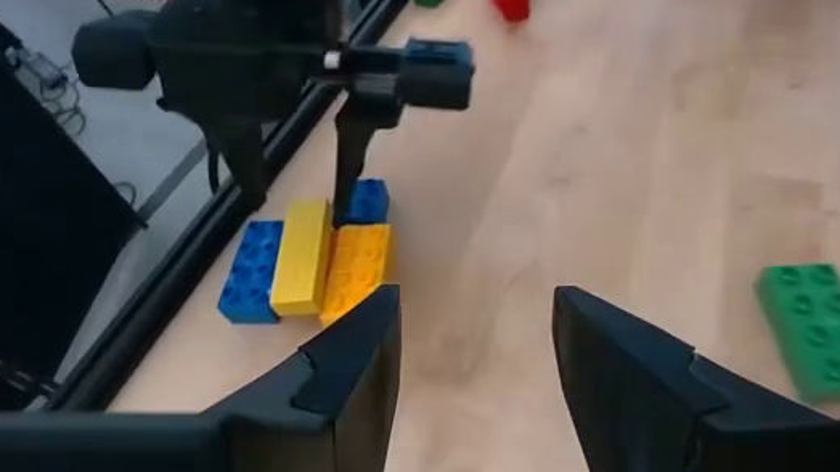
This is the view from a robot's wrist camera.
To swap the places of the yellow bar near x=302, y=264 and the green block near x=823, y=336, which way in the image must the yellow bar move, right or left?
Right
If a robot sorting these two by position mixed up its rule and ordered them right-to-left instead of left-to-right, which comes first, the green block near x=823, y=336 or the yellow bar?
The green block
